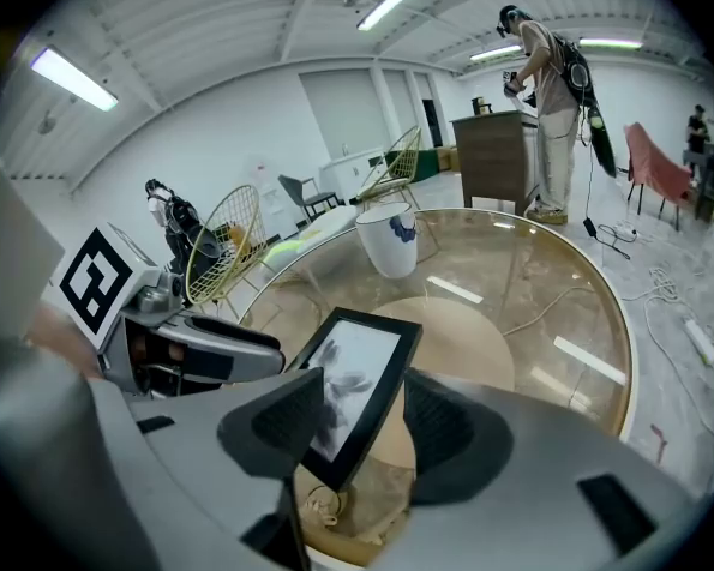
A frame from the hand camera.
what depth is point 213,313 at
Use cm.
148.6 centimetres from the camera.
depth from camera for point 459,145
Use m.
Roughly 0.931 metres from the viewpoint.
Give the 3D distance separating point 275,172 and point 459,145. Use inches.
approx 94.3 inches
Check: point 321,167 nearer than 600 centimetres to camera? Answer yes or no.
Yes.
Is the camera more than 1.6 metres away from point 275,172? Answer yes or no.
Yes.
